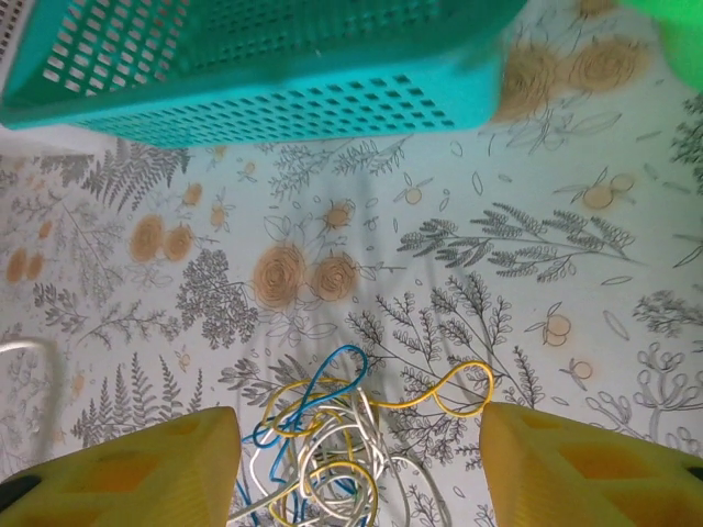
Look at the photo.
A vertical line starts at the photo's centre and slides sideways. To reach a side edge without ever crossing the white basket near <47, 139>, which way should it slide, left or right? right
Would swinging the camera right bring the white basket near <47, 139> closer to the middle of the image? no
